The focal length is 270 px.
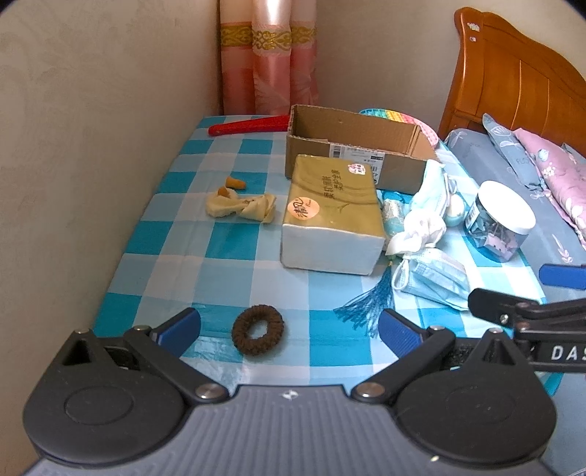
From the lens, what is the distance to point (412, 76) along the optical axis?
0.973 m

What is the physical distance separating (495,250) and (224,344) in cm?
35.0

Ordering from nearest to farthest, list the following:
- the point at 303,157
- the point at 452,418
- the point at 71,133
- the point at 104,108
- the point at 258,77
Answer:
the point at 452,418
the point at 71,133
the point at 104,108
the point at 303,157
the point at 258,77

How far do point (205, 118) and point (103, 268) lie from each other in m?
0.430

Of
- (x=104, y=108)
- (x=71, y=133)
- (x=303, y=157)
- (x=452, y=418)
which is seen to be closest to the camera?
(x=452, y=418)

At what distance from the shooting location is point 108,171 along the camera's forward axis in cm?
24.2

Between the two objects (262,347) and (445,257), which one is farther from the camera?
(445,257)

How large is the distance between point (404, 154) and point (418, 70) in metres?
0.877

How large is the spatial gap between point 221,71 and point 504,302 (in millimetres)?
733

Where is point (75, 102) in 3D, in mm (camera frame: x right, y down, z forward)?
(-192, -129, 161)

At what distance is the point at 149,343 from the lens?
0.261 ft

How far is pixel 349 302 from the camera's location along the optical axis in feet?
0.836

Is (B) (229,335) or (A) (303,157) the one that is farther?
(A) (303,157)

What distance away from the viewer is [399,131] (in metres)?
0.425

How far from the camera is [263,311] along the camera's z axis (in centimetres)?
23.0

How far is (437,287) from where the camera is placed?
24.4 cm

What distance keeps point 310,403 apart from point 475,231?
1.188 ft

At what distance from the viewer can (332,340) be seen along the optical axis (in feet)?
0.748

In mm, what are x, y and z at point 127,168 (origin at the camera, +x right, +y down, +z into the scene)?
(-198, -95, 280)

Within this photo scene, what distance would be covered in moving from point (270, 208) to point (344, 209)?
96mm

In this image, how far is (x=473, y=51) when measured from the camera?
71.8cm

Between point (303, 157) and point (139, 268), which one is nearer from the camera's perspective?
point (139, 268)

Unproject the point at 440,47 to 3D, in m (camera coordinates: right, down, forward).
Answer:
(0.670, -0.892, 0.834)
